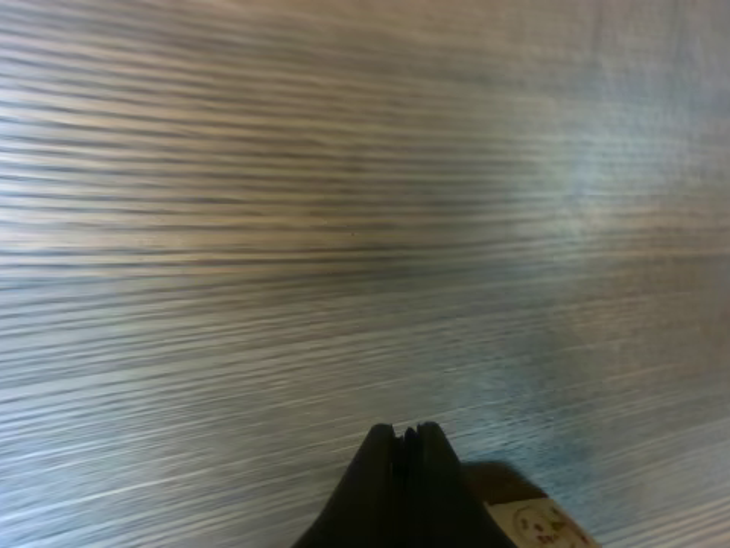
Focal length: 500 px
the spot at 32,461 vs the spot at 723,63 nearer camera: the spot at 32,461
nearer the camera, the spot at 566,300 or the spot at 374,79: the spot at 374,79
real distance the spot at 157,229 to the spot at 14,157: 2.9cm
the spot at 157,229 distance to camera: 11.8cm
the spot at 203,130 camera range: 11.6cm
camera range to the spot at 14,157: 10.6cm
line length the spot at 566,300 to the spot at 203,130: 12.3cm
